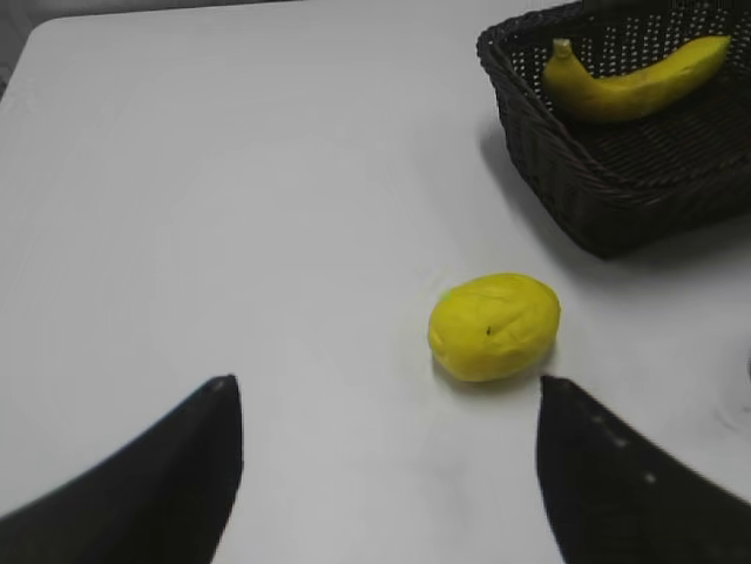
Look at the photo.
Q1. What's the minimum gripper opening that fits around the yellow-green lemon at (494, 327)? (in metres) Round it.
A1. approximately 0.08 metres

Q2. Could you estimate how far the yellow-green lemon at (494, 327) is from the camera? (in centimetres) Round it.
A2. approximately 33 centimetres

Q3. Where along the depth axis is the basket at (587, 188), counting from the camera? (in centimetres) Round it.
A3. approximately 35 centimetres

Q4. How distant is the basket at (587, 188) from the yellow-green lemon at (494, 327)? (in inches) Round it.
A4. approximately 4 inches

